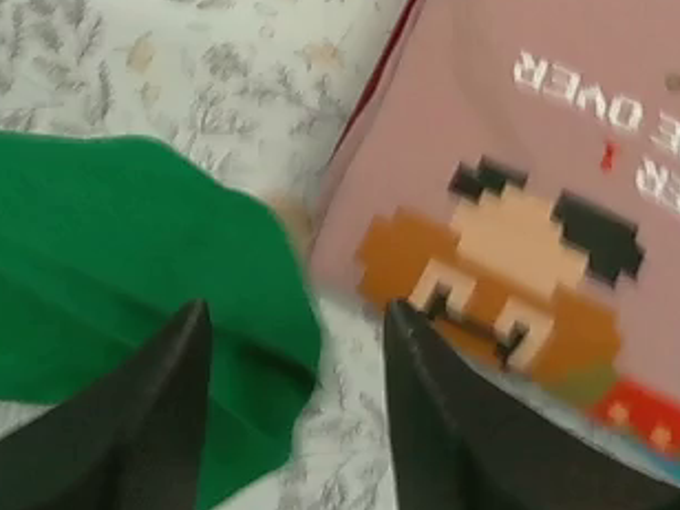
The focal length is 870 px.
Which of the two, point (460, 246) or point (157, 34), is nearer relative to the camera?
point (460, 246)

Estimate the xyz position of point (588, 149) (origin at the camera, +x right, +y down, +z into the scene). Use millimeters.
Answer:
(102, -44, 360)

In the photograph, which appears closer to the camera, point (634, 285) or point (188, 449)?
point (188, 449)

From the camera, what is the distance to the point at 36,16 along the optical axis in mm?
403

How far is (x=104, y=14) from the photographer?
41.1cm

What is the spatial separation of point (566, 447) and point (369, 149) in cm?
27.5

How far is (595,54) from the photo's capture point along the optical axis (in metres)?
0.365

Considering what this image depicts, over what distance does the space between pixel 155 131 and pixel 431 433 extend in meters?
0.341

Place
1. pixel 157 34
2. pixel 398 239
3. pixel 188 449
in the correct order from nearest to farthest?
pixel 188 449 → pixel 398 239 → pixel 157 34

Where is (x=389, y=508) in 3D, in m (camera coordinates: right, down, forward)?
(0.024, 0.122, 0.428)

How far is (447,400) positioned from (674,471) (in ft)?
1.110

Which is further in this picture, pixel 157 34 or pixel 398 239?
pixel 157 34

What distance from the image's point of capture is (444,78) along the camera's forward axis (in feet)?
1.195

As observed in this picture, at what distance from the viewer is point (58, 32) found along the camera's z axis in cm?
40.5

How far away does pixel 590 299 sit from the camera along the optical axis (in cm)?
35.2

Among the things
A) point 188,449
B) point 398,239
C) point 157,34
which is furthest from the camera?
point 157,34

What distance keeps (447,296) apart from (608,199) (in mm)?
77

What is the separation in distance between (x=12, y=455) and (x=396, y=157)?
285 mm

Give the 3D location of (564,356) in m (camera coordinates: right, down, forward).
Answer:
(0.090, 0.040, 0.356)

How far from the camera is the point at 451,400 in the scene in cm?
10.0

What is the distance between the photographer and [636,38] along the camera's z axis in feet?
1.212

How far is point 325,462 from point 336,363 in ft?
0.156

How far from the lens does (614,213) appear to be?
0.357 metres
